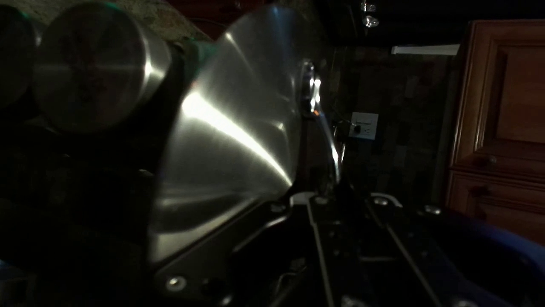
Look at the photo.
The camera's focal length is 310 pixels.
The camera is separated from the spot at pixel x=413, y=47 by 1.30 m.
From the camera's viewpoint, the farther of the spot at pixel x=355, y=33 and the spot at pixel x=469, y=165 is the spot at pixel x=355, y=33.
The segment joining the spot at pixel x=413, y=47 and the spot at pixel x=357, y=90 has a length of 0.28 m.
